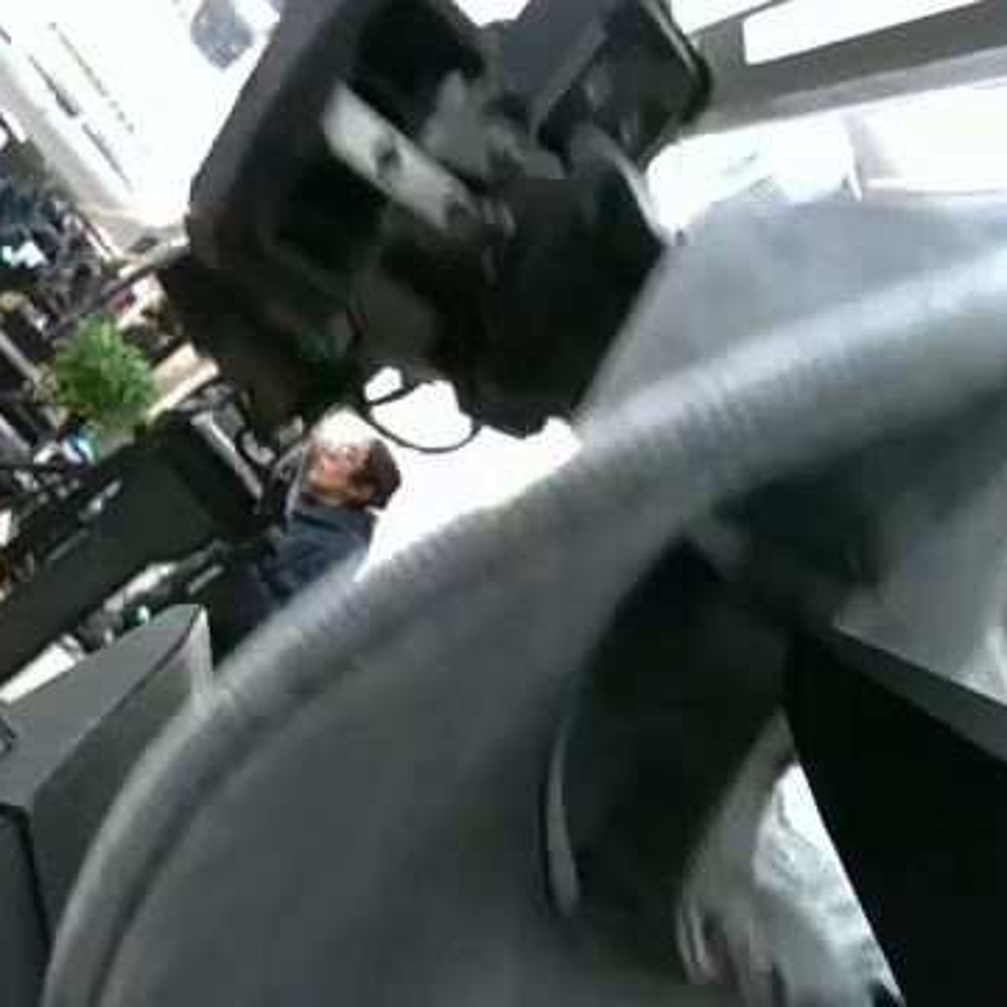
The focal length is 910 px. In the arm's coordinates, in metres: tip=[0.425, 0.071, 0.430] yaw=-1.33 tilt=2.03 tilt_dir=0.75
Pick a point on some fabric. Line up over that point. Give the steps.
Fabric: at (488, 644)
Where the gripper would land: (549, 668)
Gap right in the image ~ -0.003 m
Gap up in the image ~ -0.033 m (as if seen from straight overhead; perspective puts the point's pixel above the landing spot)
Image right, in the arm's axes = (cos(yaw), sin(yaw)) = (cos(-1.33), sin(-1.33)) = (0.238, -0.971)
Image up, in the arm's axes = (-sin(yaw), cos(yaw)) = (0.971, 0.238)
Move = gap right * image right + gap up * image up = -0.003 * (0.238, -0.971) + (-0.033) * (0.971, 0.238) = (-0.033, -0.005) m
Goal = tip + move = (0.425, 0.071) + (-0.033, -0.005) = (0.392, 0.066) m
Distance to move = sqrt((-0.033)**2 + (-0.005)**2) = 0.033 m
Already lined up (within 0.02 m)? 0.033 >= 0.02, so no
